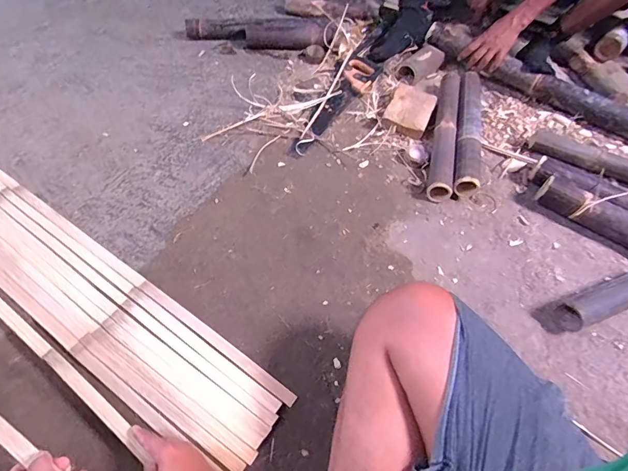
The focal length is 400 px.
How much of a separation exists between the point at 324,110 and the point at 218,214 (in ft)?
1.442

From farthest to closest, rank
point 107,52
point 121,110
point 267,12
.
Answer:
point 267,12, point 107,52, point 121,110

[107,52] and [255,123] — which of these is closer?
[255,123]

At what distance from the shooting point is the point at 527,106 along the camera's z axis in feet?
4.089

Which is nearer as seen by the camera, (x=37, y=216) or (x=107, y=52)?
(x=37, y=216)

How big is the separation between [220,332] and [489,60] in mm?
1090

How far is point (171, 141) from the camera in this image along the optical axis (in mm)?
987

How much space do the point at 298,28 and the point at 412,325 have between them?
1079mm

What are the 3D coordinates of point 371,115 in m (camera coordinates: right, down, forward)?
(0.155, -0.326, 1.107)

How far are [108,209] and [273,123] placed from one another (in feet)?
1.533

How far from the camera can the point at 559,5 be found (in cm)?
126.4

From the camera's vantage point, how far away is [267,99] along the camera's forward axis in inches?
44.05

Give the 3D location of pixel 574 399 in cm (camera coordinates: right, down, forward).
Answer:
(44.5, 28.2, 71.7)

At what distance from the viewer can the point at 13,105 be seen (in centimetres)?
100.1

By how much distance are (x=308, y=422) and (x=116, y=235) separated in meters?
0.530

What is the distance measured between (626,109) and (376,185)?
2.691 ft

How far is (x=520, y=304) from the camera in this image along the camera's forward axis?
824 mm

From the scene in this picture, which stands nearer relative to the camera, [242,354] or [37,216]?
[242,354]

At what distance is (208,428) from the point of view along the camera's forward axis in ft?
2.005

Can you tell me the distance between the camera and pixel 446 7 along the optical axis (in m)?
1.373

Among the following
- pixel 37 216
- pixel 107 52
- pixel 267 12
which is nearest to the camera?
pixel 37 216

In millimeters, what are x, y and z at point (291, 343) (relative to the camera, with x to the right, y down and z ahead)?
(-42, 192, 715)

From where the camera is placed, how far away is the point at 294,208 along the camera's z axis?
91.4 centimetres
